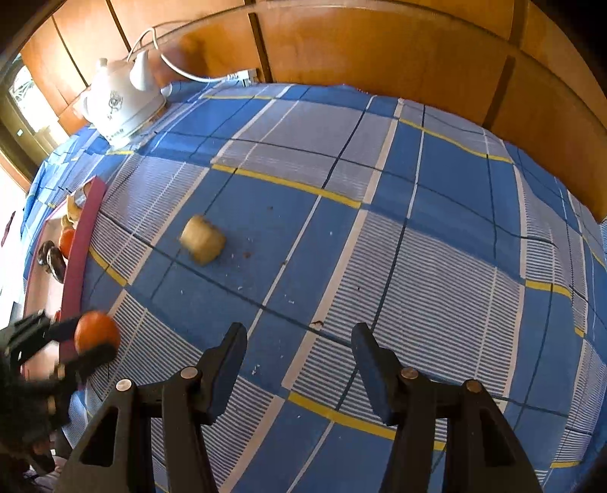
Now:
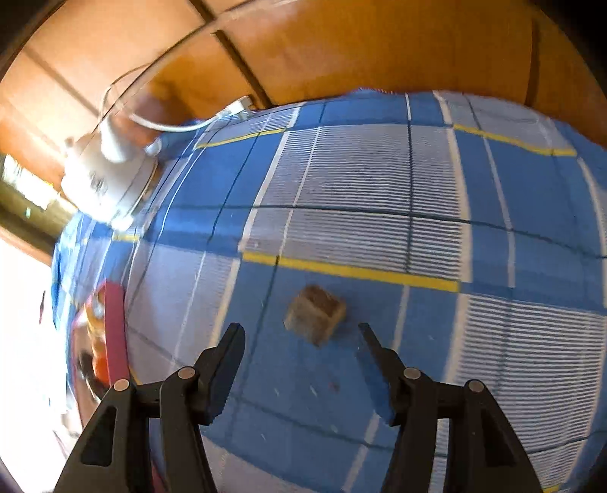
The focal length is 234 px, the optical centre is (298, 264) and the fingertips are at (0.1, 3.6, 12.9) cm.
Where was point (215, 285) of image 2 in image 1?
[185, 182]
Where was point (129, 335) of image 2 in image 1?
[100, 220]
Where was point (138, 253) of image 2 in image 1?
[129, 161]
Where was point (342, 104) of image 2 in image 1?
[322, 90]
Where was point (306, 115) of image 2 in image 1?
[293, 92]
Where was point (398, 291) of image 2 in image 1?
[312, 198]
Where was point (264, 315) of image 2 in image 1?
[212, 204]
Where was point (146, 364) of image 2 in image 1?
[106, 240]
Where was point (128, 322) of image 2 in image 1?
[101, 211]
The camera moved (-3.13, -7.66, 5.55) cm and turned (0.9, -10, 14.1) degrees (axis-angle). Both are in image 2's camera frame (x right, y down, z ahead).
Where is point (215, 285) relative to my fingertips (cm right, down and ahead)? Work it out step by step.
Same point in image 1: (185, 182)
Lens distortion: too large to triangulate
Estimated depth ≈ 19.3 cm
Right of the camera ≈ -7.2 cm
Down from the camera ≈ 1.8 cm
From the fingertips = (right, down, depth) - fingertips = (-7.2, 1.8, 19.3) - (0.1, 3.6, 12.9) = (-7.3, -1.8, 6.4) cm
Between the fingers? no
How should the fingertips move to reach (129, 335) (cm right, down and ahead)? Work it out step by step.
Same point in image 1: (100, 220)
Lens distortion: too large to triangulate
Estimated depth ≈ 21.0 cm
Right of the camera ≈ -19.6 cm
Down from the camera ≈ 8.3 cm
From the fingertips = (right, down, depth) - fingertips = (-19.6, 8.3, 21.0) - (0.1, 3.6, 12.9) = (-19.7, 4.7, 8.1) cm
Between the fingers? no
